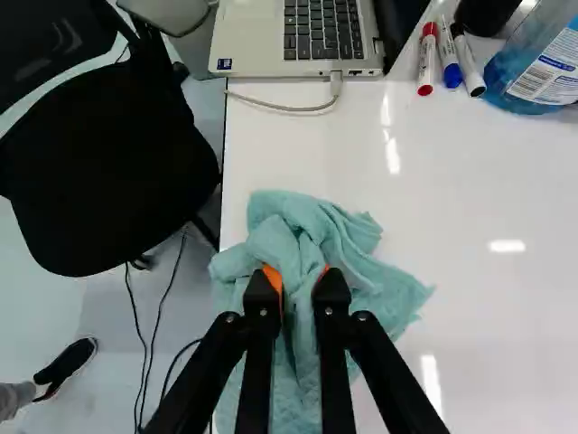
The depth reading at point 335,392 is 87 mm.
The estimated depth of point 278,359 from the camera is 126 mm.
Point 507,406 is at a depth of 176 mm.
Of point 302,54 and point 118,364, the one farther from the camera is point 118,364.
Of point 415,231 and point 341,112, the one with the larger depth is point 341,112.
